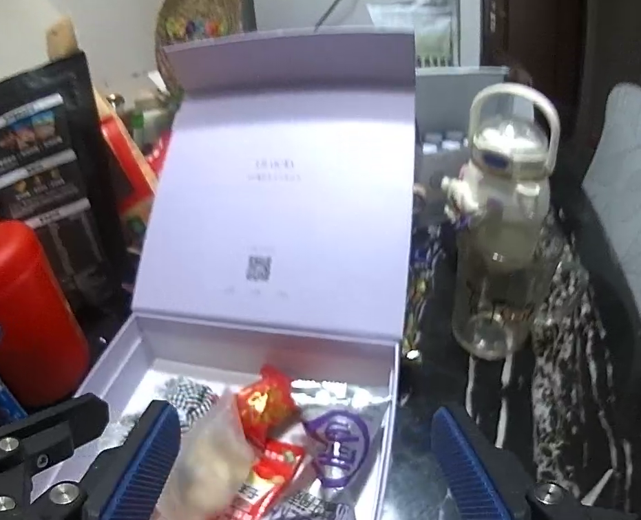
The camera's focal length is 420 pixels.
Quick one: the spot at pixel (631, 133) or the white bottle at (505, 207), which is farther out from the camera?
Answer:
the spot at pixel (631, 133)
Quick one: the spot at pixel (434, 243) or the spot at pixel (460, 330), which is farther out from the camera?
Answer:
the spot at pixel (434, 243)
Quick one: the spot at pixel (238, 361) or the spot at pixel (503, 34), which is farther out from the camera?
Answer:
the spot at pixel (503, 34)
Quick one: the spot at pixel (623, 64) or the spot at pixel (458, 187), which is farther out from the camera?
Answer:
the spot at pixel (623, 64)
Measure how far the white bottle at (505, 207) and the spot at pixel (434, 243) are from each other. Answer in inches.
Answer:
around 5.2 inches
